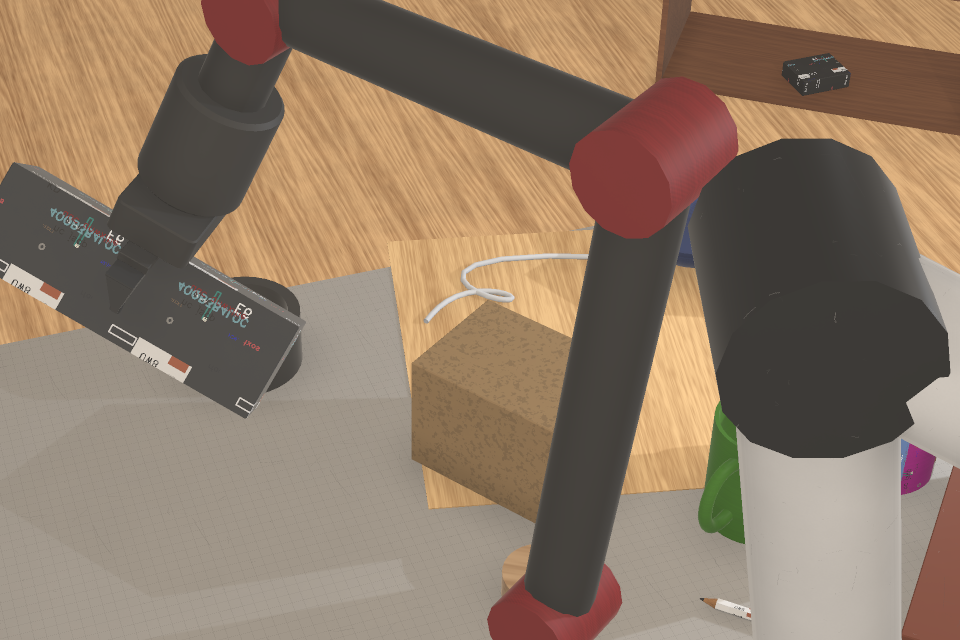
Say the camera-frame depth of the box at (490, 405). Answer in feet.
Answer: Roughly 4.2 ft
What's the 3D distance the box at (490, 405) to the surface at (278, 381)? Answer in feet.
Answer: Roughly 0.7 ft
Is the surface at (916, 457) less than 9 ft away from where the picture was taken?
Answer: Yes
